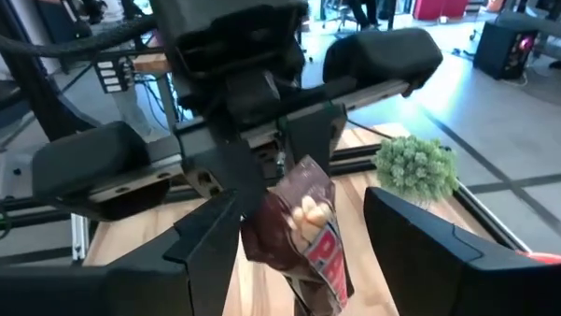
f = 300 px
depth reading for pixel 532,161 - 202.8 centimetres
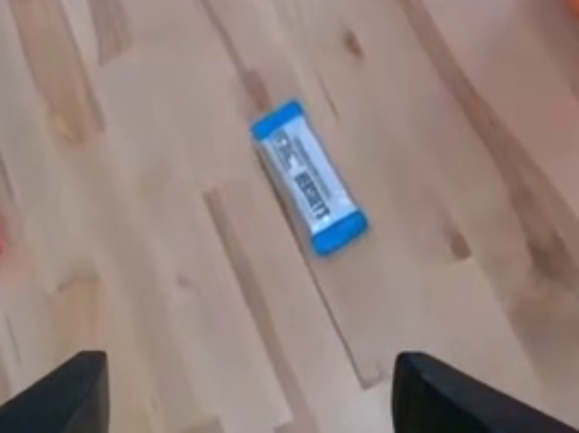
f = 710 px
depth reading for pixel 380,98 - 45.3 centimetres
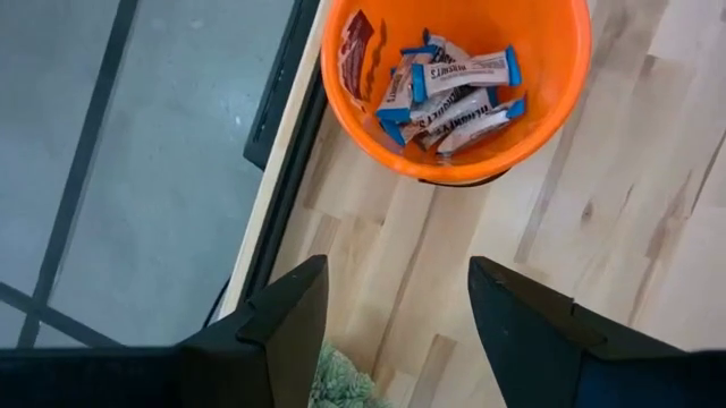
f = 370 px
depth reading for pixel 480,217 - 36.5 centimetres
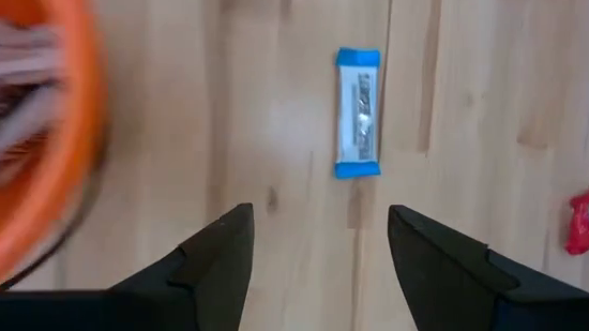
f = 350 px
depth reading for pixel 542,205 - 31.9 centimetres
